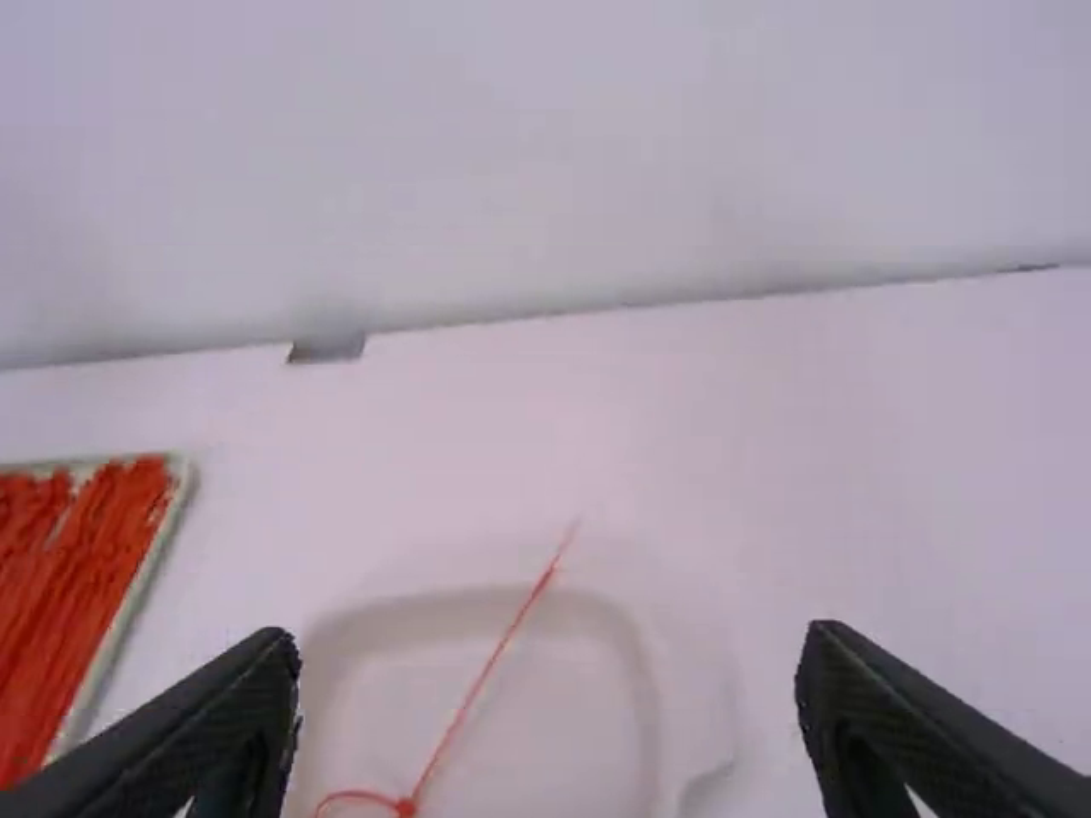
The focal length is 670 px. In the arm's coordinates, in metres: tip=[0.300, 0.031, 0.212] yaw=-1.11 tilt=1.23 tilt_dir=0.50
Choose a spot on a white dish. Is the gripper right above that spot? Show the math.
White dish: at (580, 725)
Where the gripper would land: below the image
Error right in the image ~ -0.019 m
Error up in the image ~ 0.077 m
Image right, in the arm's axes = (cos(yaw), sin(yaw)) = (cos(-1.11), sin(-1.11)) = (0.445, -0.896)
Image up, in the arm's axes = (-sin(yaw), cos(yaw)) = (0.896, 0.445)
Move = error right * image right + error up * image up = -0.019 * (0.445, -0.896) + 0.077 * (0.896, 0.445) = (0.061, 0.051) m
Target = tip + move = (0.300, 0.031) + (0.061, 0.051) = (0.361, 0.082) m
Length of the move = sqrt(0.061**2 + 0.051**2) = 0.080 m
Lined up (within 0.02 m)? 0.080 >= 0.02, so no
